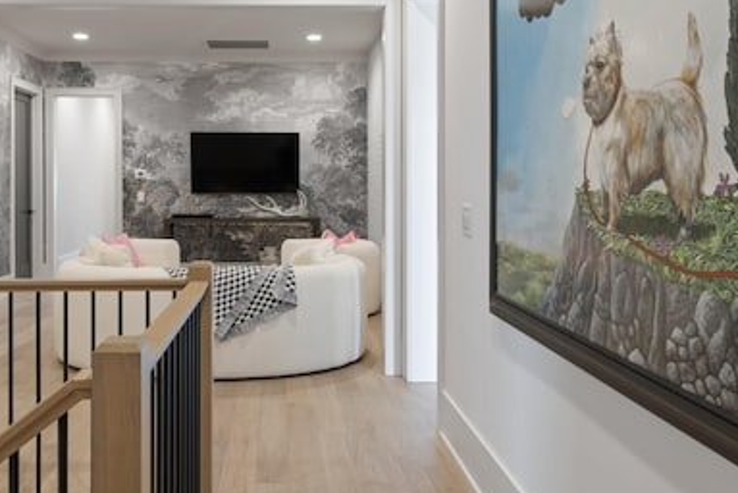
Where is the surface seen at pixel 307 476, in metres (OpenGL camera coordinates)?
(-0.25, -0.92, -3.20)

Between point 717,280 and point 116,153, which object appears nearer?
point 717,280

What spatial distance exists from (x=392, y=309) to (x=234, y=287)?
3.17 feet

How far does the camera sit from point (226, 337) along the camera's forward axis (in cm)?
451

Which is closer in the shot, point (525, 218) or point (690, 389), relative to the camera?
point (690, 389)

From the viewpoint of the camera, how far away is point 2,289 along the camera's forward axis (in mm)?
2771

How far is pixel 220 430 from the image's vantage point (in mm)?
3714

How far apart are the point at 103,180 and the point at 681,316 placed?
30.4ft

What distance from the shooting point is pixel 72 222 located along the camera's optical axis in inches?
373

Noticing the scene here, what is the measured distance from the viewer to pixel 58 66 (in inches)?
318

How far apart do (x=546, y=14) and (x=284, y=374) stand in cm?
302

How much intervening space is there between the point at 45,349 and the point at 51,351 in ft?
0.25

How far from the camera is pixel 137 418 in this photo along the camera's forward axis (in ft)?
4.44

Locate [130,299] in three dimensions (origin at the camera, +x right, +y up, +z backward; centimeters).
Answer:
(-141, -31, -455)

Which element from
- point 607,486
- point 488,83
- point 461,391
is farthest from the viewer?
point 461,391

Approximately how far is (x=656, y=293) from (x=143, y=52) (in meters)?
7.39

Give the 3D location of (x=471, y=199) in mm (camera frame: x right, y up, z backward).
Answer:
(387, 184, -3047)

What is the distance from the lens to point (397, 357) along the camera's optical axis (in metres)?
4.76

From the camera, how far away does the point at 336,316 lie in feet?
15.7

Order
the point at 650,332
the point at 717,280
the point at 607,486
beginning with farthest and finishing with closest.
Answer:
the point at 607,486 > the point at 650,332 > the point at 717,280

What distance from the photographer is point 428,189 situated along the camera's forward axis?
14.9 ft

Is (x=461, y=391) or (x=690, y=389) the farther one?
(x=461, y=391)

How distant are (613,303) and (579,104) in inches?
19.7
